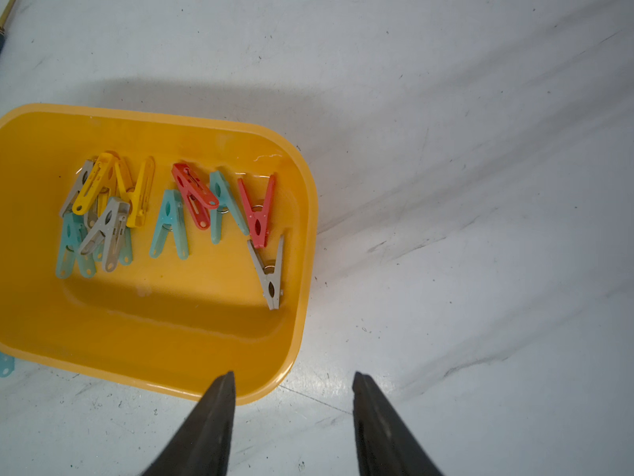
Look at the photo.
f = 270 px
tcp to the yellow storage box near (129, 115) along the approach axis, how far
Approximately 5.0 inches
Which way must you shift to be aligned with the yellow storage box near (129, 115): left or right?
Left
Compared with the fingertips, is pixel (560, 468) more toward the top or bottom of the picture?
Bottom
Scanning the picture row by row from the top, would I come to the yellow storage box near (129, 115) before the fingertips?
Yes
